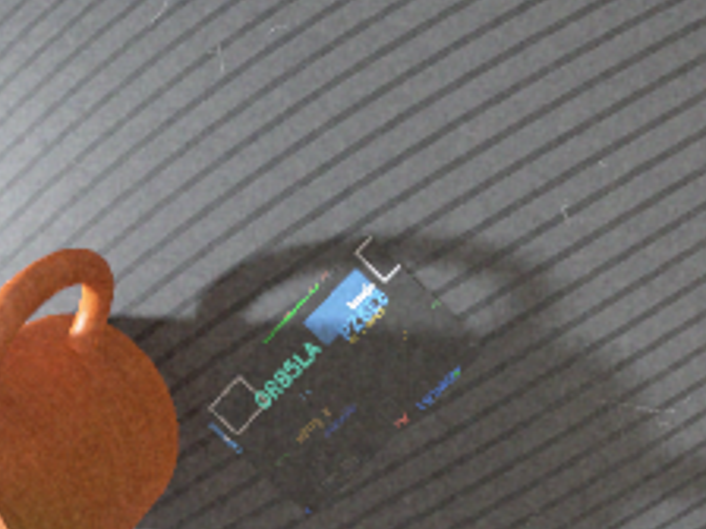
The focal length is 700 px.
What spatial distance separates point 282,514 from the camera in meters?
0.236

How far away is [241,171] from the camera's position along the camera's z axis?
0.732 ft

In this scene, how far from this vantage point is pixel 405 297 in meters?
0.221

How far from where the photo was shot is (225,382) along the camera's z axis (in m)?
0.231

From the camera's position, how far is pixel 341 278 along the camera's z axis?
22.3 cm

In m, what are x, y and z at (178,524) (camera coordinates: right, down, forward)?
(-0.067, 0.094, 0.241)

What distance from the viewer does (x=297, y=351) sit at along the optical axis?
227mm

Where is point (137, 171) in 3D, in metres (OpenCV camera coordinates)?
(-0.072, -0.032, 0.227)

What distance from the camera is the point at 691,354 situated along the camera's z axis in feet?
0.701

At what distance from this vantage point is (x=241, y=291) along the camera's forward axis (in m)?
0.228

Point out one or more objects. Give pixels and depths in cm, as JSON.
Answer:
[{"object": "mug", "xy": [17, 451], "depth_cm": 14.8}, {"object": "card", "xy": [341, 376], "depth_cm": 22.7}]
